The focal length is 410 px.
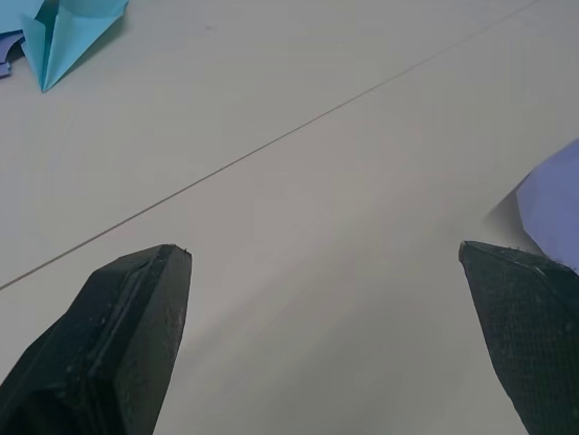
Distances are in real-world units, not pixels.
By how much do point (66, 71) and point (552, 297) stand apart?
0.412 m

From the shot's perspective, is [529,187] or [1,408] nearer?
[1,408]

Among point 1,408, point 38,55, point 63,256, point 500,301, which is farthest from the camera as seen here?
point 38,55

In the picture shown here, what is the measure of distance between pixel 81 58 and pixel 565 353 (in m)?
0.430

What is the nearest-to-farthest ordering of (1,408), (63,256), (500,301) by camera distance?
(1,408), (500,301), (63,256)

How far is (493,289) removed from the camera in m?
0.084

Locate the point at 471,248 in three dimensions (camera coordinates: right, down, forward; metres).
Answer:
(0.041, 0.007, 0.093)

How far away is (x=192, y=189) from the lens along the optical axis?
272 mm

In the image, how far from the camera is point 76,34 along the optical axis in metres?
0.351

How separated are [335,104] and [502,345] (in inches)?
10.93

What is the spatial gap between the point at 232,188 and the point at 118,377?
0.724 ft

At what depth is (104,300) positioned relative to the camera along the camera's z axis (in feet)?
0.214

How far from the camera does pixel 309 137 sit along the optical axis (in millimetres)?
308

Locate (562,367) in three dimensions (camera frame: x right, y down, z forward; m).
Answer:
(0.043, 0.024, 0.064)

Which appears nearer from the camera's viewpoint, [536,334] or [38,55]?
[536,334]

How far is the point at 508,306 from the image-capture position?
7.9 cm

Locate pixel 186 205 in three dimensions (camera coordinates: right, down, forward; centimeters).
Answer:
(-6.6, -0.7, 26.4)

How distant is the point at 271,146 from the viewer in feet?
0.987

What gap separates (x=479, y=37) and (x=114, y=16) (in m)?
0.346

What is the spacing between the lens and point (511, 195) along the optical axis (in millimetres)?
261

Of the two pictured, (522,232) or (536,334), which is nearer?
(536,334)

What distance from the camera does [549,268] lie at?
0.234 ft
